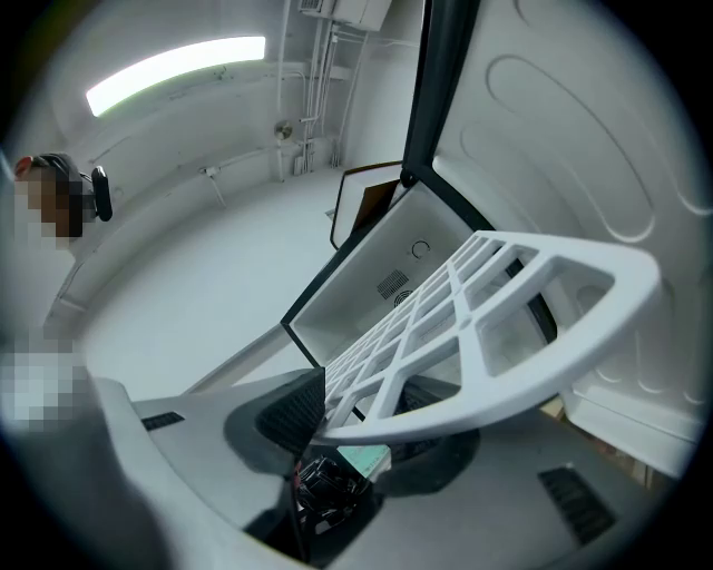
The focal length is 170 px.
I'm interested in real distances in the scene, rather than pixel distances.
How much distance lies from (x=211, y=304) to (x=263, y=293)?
1.411 feet

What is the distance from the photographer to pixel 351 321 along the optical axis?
51.9 centimetres

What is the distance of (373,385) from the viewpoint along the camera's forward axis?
0.084 m

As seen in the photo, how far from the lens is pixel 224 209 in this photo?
1427 millimetres

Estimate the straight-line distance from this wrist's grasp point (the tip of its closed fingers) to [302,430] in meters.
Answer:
0.048

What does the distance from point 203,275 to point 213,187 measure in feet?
3.007

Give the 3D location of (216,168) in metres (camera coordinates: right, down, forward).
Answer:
(-1.280, -1.074, 1.108)

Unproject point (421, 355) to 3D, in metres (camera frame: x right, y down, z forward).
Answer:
(0.030, 0.032, 0.068)

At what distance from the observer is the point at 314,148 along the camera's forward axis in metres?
1.761

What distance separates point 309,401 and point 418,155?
230 millimetres

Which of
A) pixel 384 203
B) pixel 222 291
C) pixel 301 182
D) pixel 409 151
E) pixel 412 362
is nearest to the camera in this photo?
pixel 412 362

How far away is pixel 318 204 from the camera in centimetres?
175.7

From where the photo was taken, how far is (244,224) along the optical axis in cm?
141.5

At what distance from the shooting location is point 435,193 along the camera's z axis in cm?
17.4

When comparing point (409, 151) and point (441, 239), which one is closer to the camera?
point (409, 151)

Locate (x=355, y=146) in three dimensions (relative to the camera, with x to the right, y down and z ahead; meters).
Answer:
(0.014, -1.803, 1.833)

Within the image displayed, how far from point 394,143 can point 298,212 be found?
129.8cm

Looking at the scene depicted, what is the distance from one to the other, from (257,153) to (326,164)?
1.056 metres

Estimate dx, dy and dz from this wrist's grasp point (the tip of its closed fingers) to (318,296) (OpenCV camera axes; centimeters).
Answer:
(-6.4, -2.9, 21.2)

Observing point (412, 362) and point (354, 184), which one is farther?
point (354, 184)

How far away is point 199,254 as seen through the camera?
1.171 metres

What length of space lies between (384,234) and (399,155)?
189.0 centimetres

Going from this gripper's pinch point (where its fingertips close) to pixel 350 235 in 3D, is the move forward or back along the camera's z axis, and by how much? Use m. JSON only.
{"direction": "forward", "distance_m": 0.163}

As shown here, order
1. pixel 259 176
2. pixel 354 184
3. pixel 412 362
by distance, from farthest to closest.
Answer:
pixel 259 176
pixel 354 184
pixel 412 362

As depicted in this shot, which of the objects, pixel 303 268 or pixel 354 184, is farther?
pixel 303 268

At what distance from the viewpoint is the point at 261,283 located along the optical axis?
4.085 feet

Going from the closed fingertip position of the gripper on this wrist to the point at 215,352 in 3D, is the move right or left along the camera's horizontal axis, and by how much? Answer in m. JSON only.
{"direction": "left", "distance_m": 0.988}
